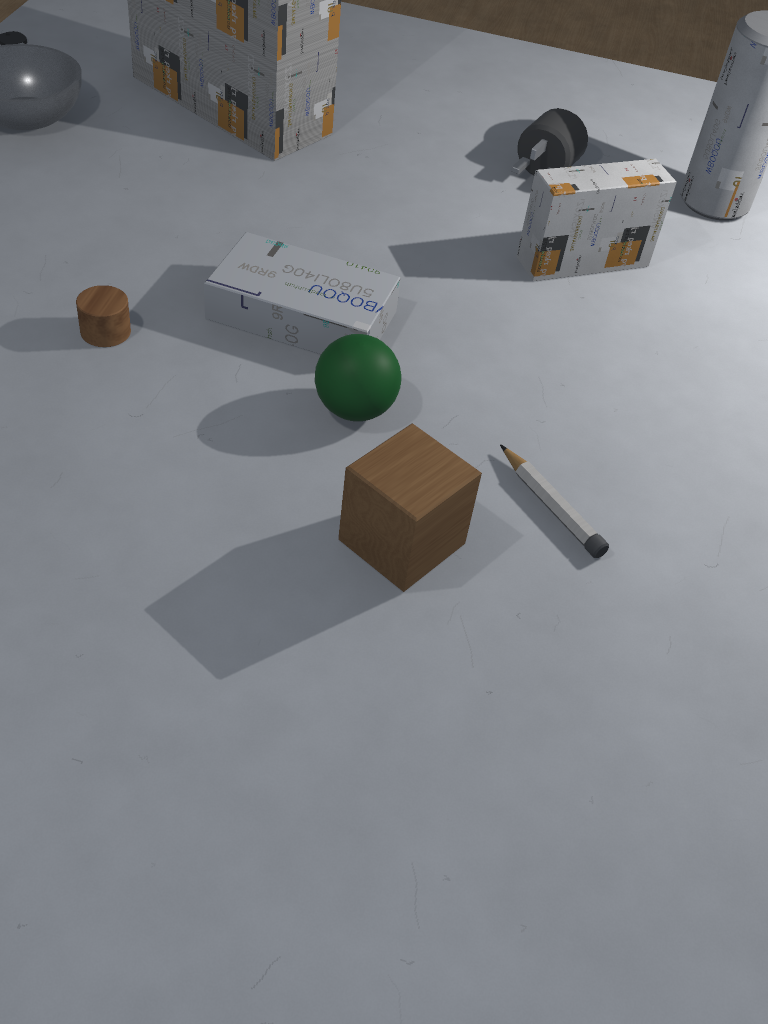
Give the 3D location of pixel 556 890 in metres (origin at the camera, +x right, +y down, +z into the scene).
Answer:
(0.070, 0.154, 0.442)

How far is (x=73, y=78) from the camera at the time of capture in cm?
79.9

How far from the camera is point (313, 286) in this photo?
0.651 metres

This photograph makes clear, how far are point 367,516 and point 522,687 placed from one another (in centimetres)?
11.0

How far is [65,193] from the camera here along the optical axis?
2.428 feet

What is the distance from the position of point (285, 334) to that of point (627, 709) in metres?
0.301

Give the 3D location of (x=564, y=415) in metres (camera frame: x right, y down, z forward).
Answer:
(0.106, -0.057, 0.637)

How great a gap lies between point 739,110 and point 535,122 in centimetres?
14.3

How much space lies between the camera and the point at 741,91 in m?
0.728

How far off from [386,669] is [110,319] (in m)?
0.271

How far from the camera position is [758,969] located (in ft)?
1.404

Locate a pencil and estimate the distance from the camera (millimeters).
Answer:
(558, 505), 575 millimeters

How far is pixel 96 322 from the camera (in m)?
0.624

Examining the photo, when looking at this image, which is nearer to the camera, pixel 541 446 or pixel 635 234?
pixel 541 446

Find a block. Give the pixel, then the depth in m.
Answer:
(407, 505), 0.502 m

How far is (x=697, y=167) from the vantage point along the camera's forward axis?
2.565 feet

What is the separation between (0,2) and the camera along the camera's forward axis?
232.2 cm

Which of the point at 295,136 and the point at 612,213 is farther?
the point at 295,136

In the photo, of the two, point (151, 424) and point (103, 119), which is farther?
point (103, 119)
